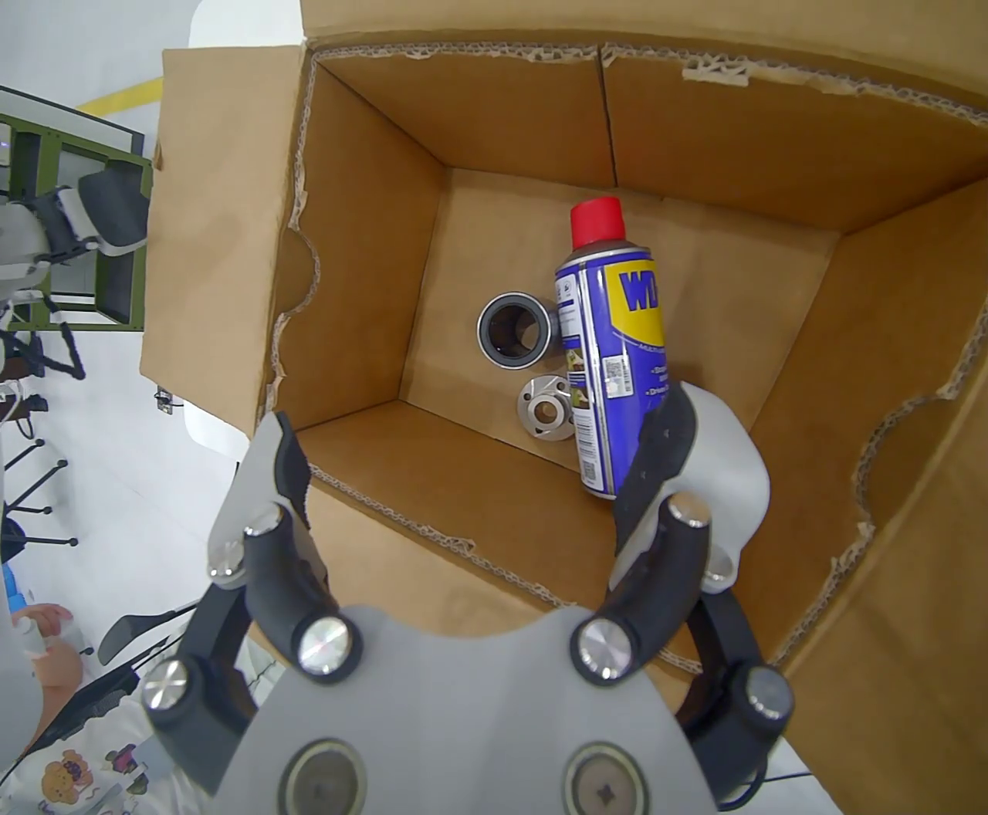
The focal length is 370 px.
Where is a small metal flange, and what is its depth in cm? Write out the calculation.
Pixel: (547, 408)
Edge pixels: (539, 375), (547, 441)
Apparent size = √((547 - 539)² + (441 - 375)²) = 66 px
True size ≈ 5.5 cm
Depth = focal length × true size / apparent size = 370 × 5.5 / 66 = 30.8 cm
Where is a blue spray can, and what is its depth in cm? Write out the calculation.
Pixel: (614, 363)
Edge pixels: (565, 353), (663, 341)
Apparent size = √((663 - 565)² + (353 - 341)²) = 99 px
True size ≈ 6.2 cm
Depth = focal length × true size / apparent size = 370 × 6.2 / 99 = 23.2 cm
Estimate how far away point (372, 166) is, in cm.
24.2
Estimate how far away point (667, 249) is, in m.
0.260
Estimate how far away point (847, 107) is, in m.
0.113
